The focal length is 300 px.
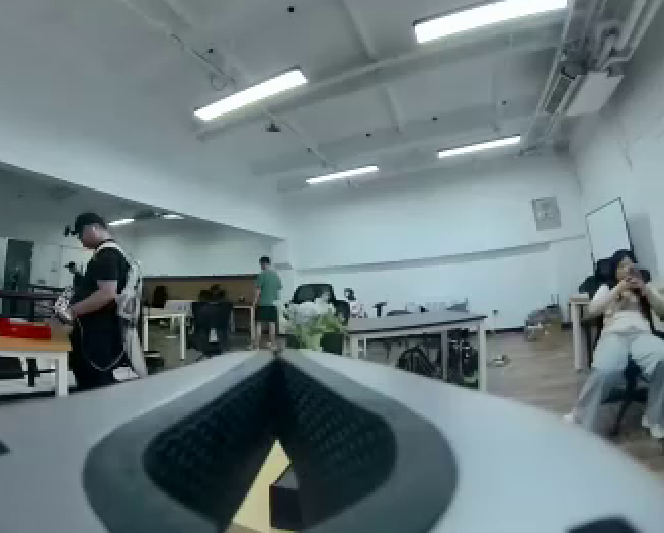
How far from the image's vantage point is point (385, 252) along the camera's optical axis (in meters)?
5.513

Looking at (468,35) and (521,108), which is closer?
(468,35)

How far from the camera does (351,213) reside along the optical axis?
5683mm

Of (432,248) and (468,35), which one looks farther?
(432,248)

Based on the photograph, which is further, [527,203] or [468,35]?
[527,203]

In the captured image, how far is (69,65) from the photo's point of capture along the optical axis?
2.063 m

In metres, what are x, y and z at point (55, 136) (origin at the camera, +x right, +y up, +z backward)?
(-2.754, 1.186, -2.112)

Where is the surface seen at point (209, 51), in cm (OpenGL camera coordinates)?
(-123.8, 221.2, -249.5)

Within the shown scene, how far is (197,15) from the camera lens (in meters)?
2.017

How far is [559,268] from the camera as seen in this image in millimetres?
4672

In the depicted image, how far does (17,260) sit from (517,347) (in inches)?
391.83

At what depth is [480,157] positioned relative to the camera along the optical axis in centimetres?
487.9

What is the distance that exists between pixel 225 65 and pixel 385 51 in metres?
1.806

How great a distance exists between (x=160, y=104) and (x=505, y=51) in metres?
4.151

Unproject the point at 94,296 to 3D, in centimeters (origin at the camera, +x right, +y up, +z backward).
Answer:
(-139.2, -24.4, -151.8)

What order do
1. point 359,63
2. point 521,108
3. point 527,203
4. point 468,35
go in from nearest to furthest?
point 468,35 < point 359,63 < point 521,108 < point 527,203

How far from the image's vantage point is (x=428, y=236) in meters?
5.298

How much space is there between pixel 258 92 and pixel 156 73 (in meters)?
1.558

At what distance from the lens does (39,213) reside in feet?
15.638

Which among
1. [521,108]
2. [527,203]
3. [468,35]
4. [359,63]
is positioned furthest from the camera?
[527,203]

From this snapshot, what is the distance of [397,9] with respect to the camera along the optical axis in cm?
226.1

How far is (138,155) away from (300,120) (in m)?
2.258

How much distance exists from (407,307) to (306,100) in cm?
348.0
